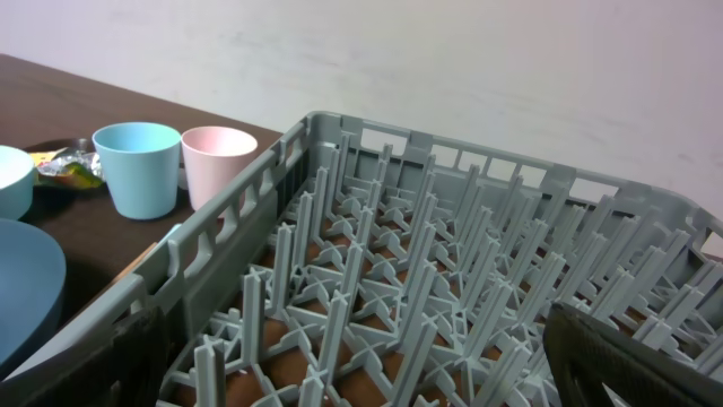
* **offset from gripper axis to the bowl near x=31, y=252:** 24.0 cm left, 7.3 cm down
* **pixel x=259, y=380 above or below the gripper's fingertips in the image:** below
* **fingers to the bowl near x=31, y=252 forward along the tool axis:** 15.2 cm
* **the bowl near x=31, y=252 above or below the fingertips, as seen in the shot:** above
